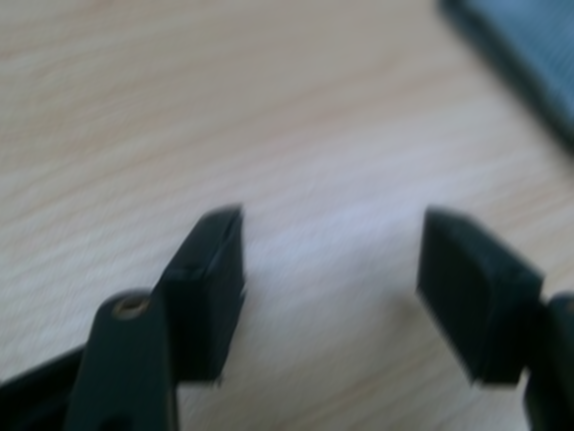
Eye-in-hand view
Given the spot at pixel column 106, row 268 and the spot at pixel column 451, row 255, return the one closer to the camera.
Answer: The spot at pixel column 451, row 255.
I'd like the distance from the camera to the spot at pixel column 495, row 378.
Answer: About 0.071 m.
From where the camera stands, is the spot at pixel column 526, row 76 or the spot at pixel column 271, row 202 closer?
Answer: The spot at pixel column 271, row 202.
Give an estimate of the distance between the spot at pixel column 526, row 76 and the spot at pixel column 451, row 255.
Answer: About 0.115 m.
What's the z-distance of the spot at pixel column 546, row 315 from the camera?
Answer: About 0.064 m.
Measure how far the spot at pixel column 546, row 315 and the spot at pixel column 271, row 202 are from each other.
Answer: About 0.082 m.
